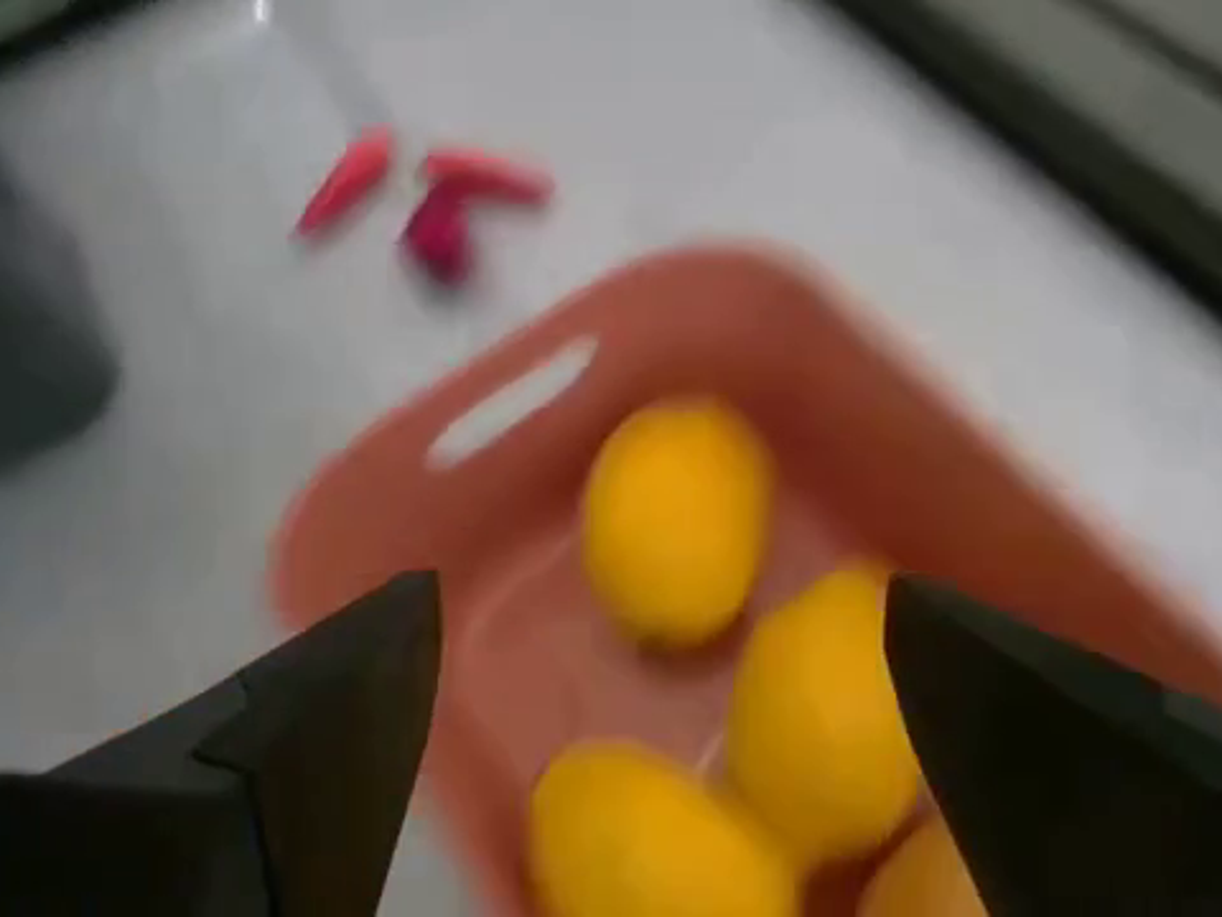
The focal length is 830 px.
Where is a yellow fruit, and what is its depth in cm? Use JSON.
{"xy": [645, 849], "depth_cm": 17.8}
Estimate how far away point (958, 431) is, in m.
0.173
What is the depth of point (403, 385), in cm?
29.2
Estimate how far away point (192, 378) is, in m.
0.306
